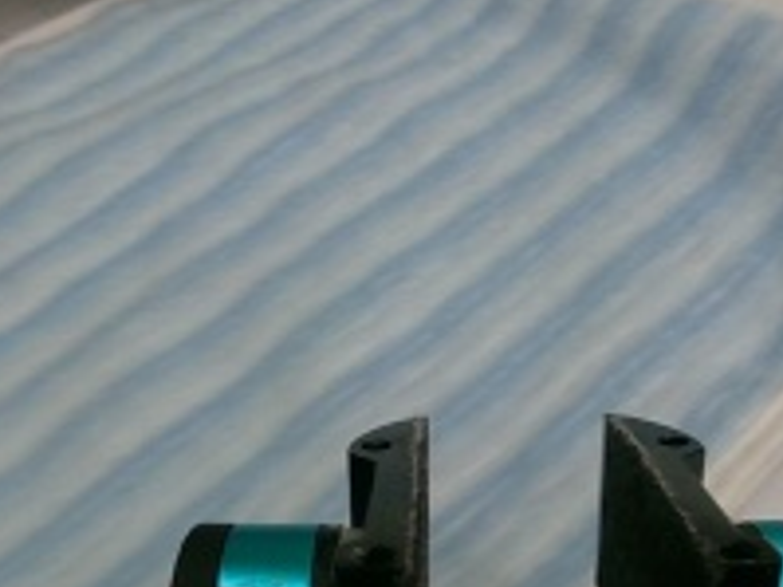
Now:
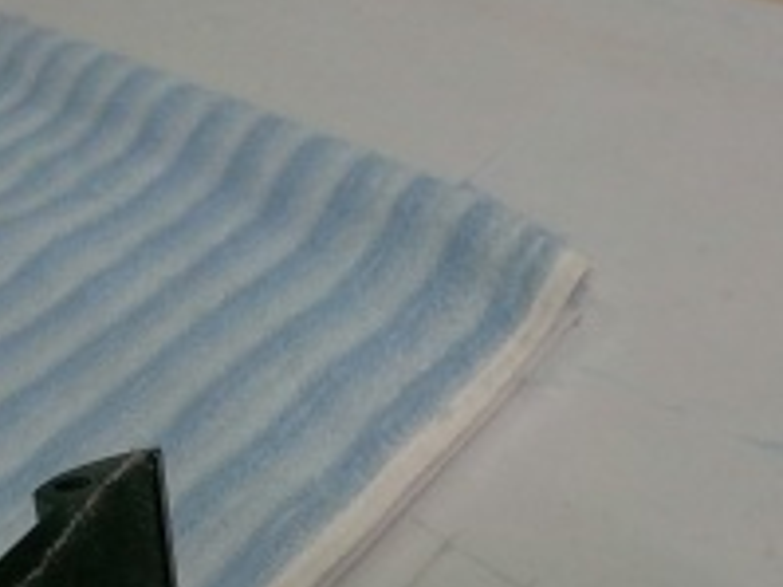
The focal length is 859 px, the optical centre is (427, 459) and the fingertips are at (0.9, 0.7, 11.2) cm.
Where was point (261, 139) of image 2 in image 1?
[630, 0]
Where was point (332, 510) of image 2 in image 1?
[765, 394]
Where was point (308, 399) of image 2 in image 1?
[721, 286]
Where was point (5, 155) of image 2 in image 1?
[351, 21]
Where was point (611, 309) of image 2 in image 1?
out of view
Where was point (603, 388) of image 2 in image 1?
out of view
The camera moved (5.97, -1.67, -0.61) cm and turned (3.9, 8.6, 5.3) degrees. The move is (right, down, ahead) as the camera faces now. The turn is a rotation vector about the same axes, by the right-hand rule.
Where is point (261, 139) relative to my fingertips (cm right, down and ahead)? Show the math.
In image 1: (630, 0)
Lens distortion: small
Without the rotation = (630, 0) rotated by (-3.9, -8.6, -5.3) degrees = (455, 71)
Parallax in x = 455 - 261 = 194 px
Pixels from centre = 455 - 427 = 28 px
Depth = (focal length * move right - pixels from centre * move ahead) / parallax = (859 * 5.97 - 28 * (-0.61)) / 194 = (5128.23 - (-17.08)) / 194 = 5145.31 / 194 = 26.5 cm
Right of the camera = (x - centre x) * depth / focal length = (261 - 427) * 26.5 / 859 = -5.1 cm
Down from the camera = (y - centre y) * depth / focal length = (139 - 459) * 26.5 / 859 = -9.9 cm
From the fingertips = (right, down, depth) - fingertips = (-5.1, -9.9, 26.5) - (0.9, 0.7, 11.2) = (-6.0, -10.6, 15.3) cm
Would closing now pinch that exact spot? no
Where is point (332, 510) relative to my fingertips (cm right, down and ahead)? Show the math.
In image 1: (765, 394)
Lens distortion: small
Without the rotation = (765, 394) rotated by (-3.9, -8.6, -5.3) degrees = (618, 431)
Parallax in x = 618 - 332 = 286 px
Pixels from centre = 618 - 427 = 191 px
Depth = (focal length * move right - pixels from centre * move ahead) / parallax = (859 * 5.97 - 191 * (-0.61)) / 286 = (5128.23 - (-116.51)) / 286 = 5244.74 / 286 = 18.3 cm
Right of the camera = (x - centre x) * depth / focal length = (332 - 427) * 18.3 / 859 = -2.0 cm
Down from the camera = (y - centre y) * depth / focal length = (510 - 459) * 18.3 / 859 = 1.1 cm
From the fingertips = (right, down, depth) - fingertips = (-2.0, 1.1, 18.3) - (0.9, 0.7, 11.2) = (-2.9, 0.4, 7.1) cm
Would closing now pinch that exact spot? no
